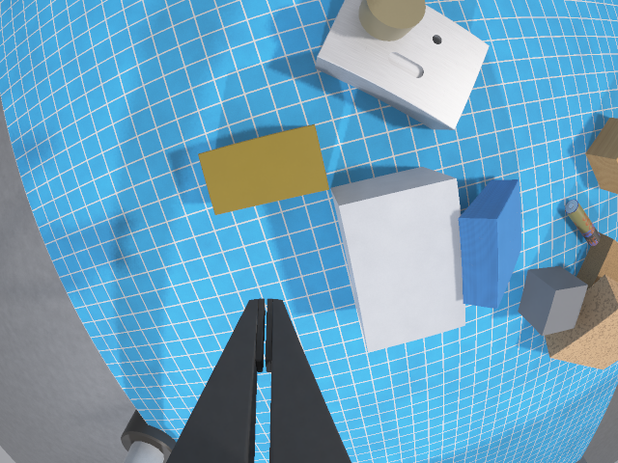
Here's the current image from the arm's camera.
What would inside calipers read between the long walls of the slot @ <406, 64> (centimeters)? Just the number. 1.0
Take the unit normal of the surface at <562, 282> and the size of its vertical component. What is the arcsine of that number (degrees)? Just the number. 0
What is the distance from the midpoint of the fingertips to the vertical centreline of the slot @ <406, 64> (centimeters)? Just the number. 14.4
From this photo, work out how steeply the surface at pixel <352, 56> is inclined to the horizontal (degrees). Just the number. 0
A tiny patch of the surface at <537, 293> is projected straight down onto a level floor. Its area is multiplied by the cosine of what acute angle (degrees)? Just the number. 90
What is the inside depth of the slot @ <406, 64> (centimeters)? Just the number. 0.3
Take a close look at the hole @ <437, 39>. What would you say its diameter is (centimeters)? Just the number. 0.8
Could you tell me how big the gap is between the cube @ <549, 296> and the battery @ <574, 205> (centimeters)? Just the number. 4.3
